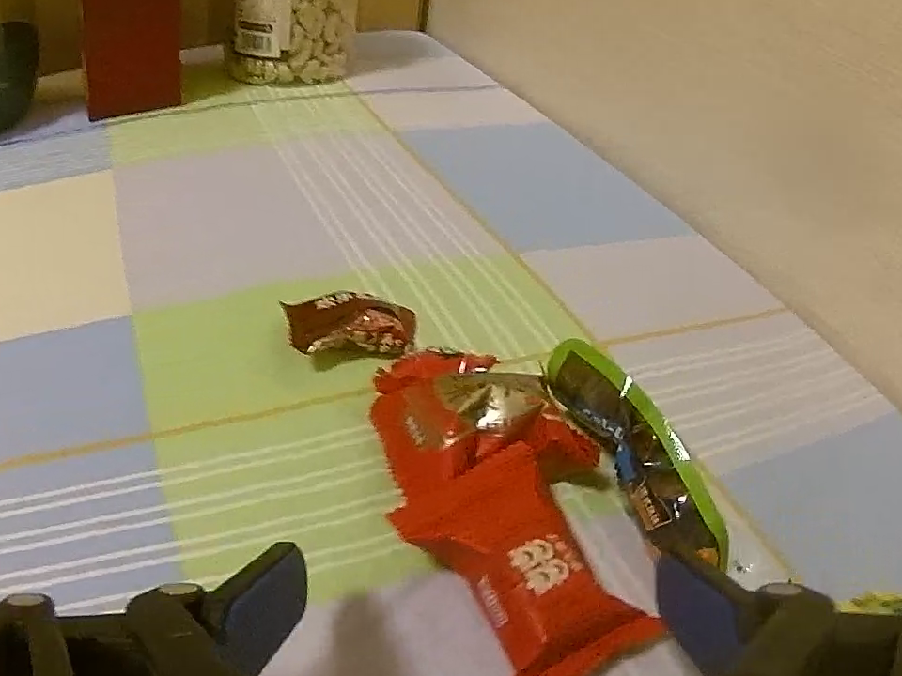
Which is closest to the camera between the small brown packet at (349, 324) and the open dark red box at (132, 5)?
The small brown packet
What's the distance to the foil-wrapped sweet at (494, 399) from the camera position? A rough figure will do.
Around 21 cm
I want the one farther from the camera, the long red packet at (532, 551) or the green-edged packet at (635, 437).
The green-edged packet
